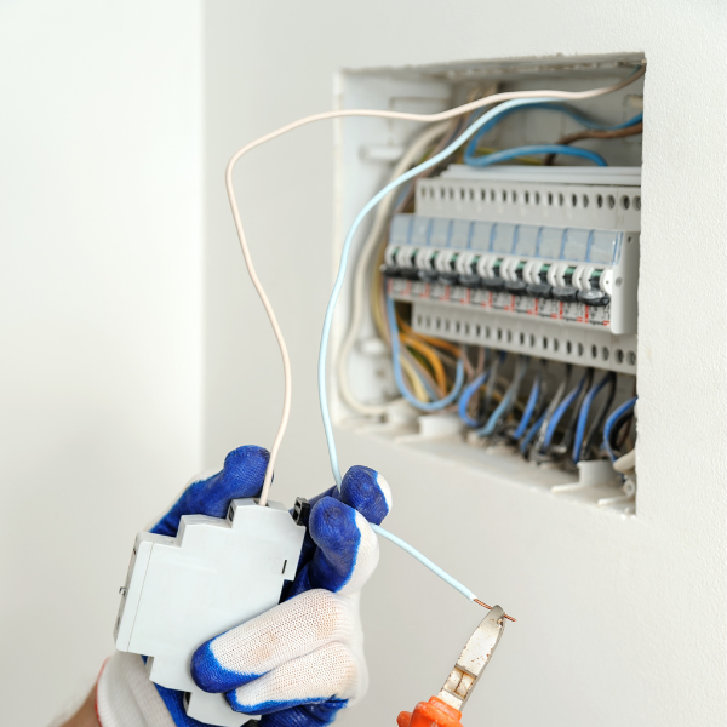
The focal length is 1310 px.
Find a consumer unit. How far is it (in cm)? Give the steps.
Pixel: (499, 270)
Edges: (485, 63), (517, 481)
Span in the image = sqrt((517 - 485)^2 + (481 - 63)^2) = 419 px
Physical span: about 31.8 cm
Distance from the camera = focal length * physical span / span in the image = 1310 * 31.8 / 419 = 99.4 cm
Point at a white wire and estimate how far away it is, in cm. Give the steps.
Pixel: (338, 115)
Edges: (262, 504), (644, 68)
Span in the image = sqrt((644 - 262)^2 + (504 - 68)^2) = 580 px
Physical span: about 37.8 cm
Distance from the camera = focal length * physical span / span in the image = 1310 * 37.8 / 580 = 85.4 cm
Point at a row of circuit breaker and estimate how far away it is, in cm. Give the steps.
Pixel: (516, 268)
Edges: (385, 251), (635, 285)
Span in the image = sqrt((635 - 385)^2 + (285 - 251)^2) = 252 px
Physical span: about 17.9 cm
Distance from the camera = focal length * physical span / span in the image = 1310 * 17.9 / 252 = 93.1 cm
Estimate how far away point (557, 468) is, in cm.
96.1
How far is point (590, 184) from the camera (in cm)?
91.2
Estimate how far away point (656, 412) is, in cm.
82.8
